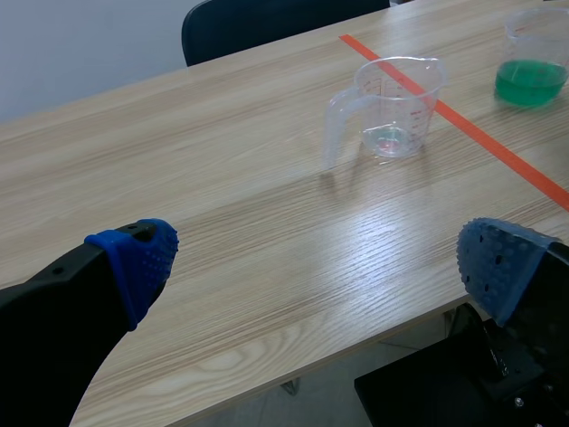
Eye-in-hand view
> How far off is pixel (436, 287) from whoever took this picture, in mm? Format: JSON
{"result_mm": 299}
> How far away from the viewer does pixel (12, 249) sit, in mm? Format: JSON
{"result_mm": 404}
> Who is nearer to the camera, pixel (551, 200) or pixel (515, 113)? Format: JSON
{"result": "pixel (551, 200)"}
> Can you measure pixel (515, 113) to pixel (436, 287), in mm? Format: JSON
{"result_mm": 284}
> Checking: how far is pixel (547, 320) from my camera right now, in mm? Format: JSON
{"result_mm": 75}
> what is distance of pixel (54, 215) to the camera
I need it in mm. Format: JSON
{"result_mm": 433}
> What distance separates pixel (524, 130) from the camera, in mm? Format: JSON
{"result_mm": 417}
